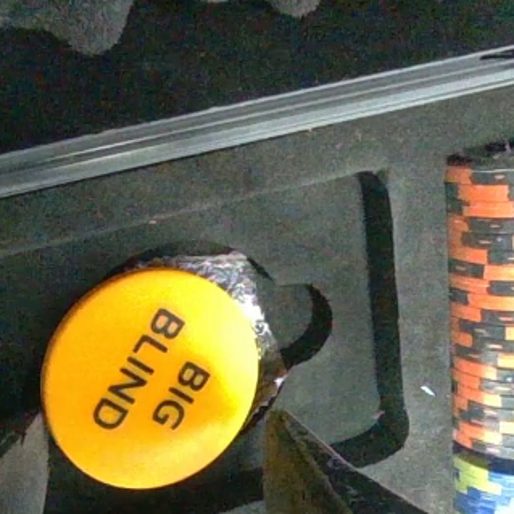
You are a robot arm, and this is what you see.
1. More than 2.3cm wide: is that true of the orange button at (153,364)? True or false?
true
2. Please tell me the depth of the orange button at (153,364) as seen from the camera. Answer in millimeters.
Roughly 140mm.
